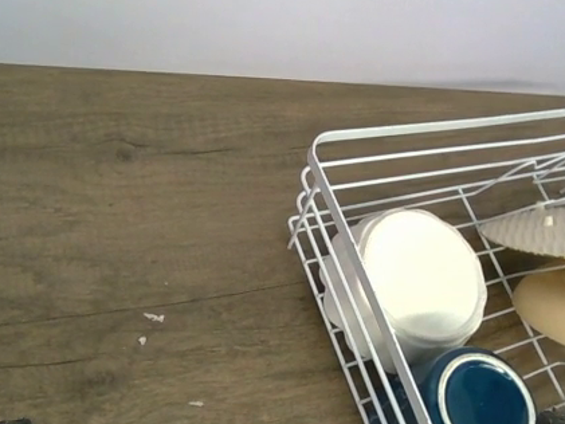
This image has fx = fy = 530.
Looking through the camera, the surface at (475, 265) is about 17 inches away.
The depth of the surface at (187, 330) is 15 inches.
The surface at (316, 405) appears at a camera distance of 16 inches.
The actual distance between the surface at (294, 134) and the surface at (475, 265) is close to 8 inches.
